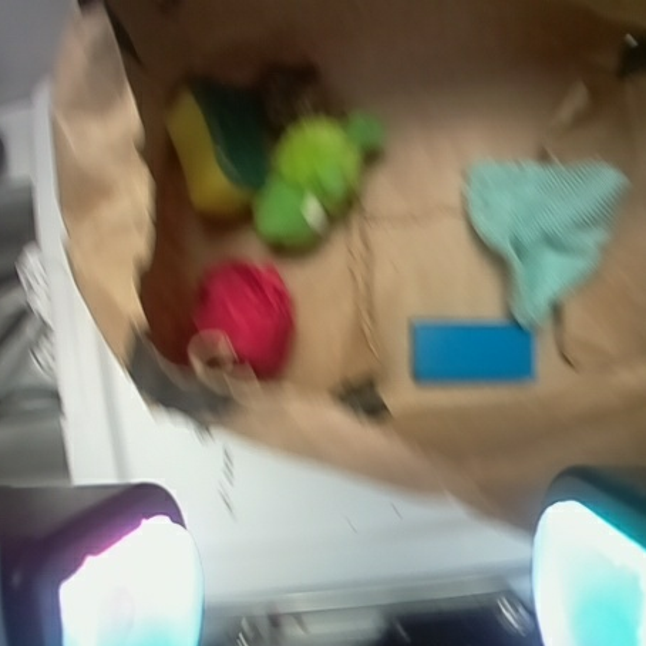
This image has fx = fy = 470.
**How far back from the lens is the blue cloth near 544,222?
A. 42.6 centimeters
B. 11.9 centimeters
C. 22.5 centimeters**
C

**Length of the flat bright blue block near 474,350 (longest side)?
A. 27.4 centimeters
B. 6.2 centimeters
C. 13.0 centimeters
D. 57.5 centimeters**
B

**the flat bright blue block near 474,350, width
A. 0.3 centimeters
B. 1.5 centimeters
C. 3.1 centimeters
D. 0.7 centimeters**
C

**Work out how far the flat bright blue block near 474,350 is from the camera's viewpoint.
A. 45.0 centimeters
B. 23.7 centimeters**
B

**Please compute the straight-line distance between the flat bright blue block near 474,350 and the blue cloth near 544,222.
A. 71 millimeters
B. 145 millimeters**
A

